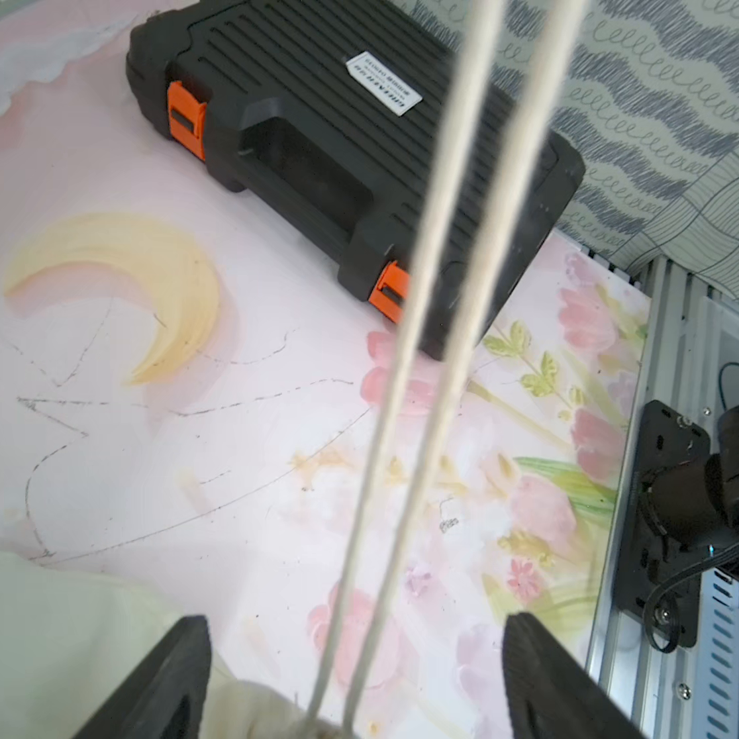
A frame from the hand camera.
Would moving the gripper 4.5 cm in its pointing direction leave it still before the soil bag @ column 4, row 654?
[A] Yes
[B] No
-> A
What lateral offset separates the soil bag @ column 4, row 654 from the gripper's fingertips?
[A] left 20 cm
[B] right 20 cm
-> A
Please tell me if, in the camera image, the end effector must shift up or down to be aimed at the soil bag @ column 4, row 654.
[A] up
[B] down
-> B
